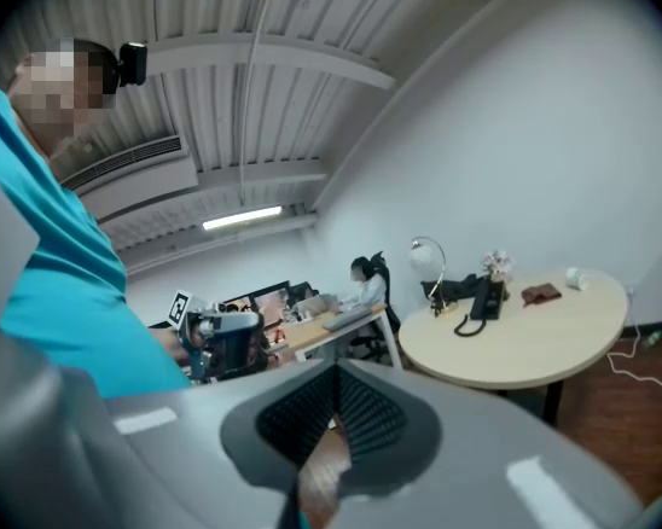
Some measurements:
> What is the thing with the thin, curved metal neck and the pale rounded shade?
It looks like a table lamp.
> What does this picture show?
It shows an office seen from a gripper's camera, with a person in turquoise nearby, someone seated at a desk farther back, and a round table with assorted items on the right.
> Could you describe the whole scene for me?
This is a wide, distorted view of an indoor office with white walls and a ribbed ceiling. A person in a bright turquoise top stands close by on the left, while someone else sits at a desk in the background. On the right, a round pale table holds a lamp, a black telephone, flowers and a few other small things, and the dark ribbed jaws of a gripper show at the bottom.
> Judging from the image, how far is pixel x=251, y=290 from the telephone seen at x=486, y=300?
Approximately 365cm.
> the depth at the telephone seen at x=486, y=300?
That's 57cm.
